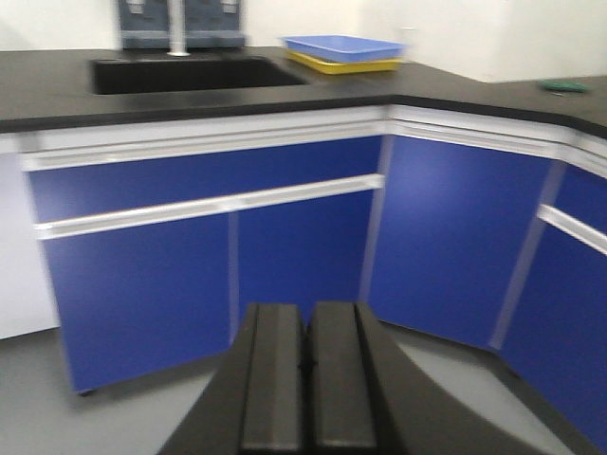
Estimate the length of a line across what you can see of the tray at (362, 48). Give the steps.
Actual span ≈ 33.4 cm
Edge pixels: (288, 48), (403, 48)
Apparent span = 403 - 288 = 115 px
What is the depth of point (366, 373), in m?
0.09
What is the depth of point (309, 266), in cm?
125.4
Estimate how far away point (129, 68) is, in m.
1.33
